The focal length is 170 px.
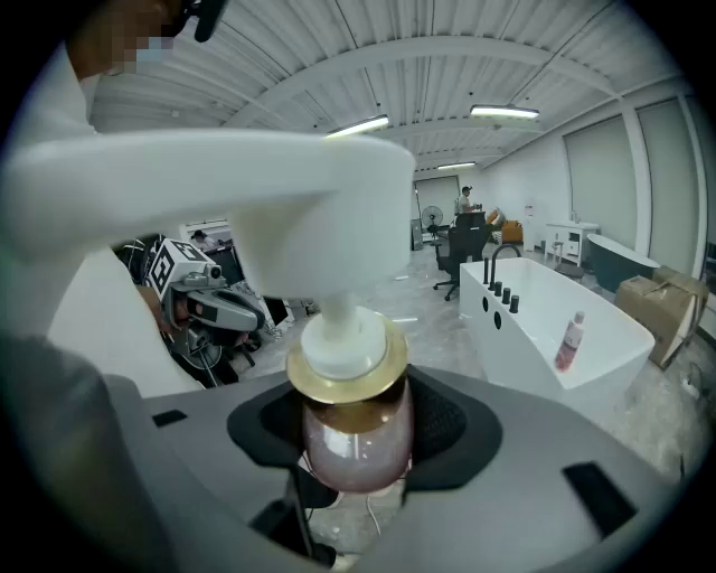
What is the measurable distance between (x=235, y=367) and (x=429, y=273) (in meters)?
3.361

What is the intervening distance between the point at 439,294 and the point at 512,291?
1270 millimetres

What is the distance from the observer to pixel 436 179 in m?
5.321

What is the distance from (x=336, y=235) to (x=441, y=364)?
1.447m

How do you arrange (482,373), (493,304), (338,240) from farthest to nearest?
1. (482,373)
2. (493,304)
3. (338,240)

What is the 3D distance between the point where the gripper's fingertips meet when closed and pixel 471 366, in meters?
1.399

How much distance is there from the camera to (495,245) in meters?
3.930

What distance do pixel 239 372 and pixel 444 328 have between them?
7.142 feet

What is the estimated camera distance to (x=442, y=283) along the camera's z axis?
228.9 cm

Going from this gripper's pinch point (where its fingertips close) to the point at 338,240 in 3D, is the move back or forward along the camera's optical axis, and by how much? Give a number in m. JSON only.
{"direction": "back", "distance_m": 0.069}

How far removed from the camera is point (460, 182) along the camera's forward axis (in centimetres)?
517.4

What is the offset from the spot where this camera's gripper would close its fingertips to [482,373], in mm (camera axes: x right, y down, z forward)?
(886, 580, 879)

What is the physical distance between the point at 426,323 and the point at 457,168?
634.2 cm

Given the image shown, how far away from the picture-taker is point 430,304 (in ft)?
6.702

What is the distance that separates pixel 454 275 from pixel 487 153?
4566 mm

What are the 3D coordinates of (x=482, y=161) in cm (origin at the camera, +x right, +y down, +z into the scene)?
(426.1, -433.8, 436.0)

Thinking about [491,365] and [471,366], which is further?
[471,366]

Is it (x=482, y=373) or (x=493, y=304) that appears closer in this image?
(x=493, y=304)

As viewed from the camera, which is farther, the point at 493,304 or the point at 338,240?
the point at 493,304

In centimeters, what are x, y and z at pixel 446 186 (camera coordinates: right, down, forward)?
(317.4, -366.5, 533.2)

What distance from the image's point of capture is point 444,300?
6.750 ft

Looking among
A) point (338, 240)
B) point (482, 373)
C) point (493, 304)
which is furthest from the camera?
point (482, 373)

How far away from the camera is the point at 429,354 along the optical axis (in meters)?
1.311

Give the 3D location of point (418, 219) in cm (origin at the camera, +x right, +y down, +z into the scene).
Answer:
(193.3, -218.7, 526.3)

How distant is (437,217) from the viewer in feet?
17.863

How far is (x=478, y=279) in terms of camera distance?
1.137m
